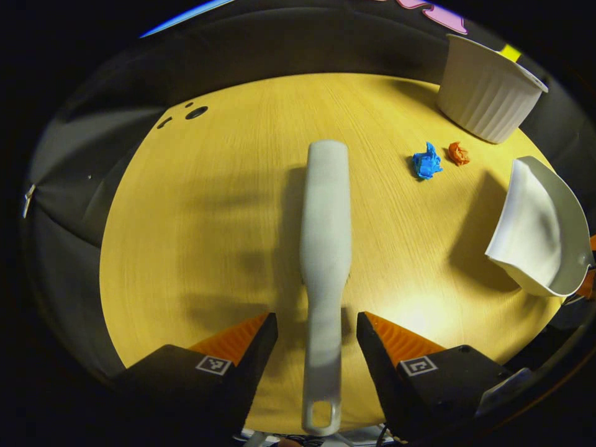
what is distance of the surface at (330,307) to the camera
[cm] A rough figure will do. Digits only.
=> 11
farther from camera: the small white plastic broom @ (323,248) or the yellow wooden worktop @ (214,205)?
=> yellow wooden worktop
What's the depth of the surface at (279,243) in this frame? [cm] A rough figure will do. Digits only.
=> 18
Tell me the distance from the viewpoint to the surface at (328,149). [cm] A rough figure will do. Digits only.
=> 15
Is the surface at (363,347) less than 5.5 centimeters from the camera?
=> No
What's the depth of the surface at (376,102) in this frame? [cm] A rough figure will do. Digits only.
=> 27
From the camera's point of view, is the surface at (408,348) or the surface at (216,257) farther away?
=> surface at (216,257)
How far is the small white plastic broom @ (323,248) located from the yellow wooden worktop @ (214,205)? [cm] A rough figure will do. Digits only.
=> 15
